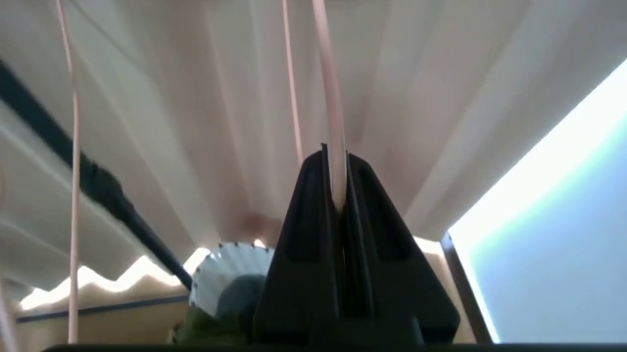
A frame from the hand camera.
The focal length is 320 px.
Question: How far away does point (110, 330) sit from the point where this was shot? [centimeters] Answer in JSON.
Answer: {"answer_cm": 94.0}

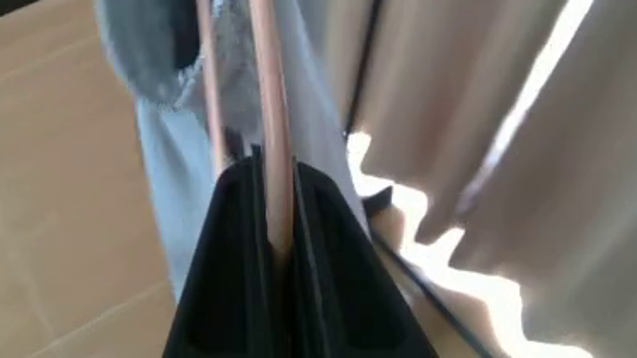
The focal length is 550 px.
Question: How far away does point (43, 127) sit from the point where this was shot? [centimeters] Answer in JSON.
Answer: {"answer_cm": 135.0}

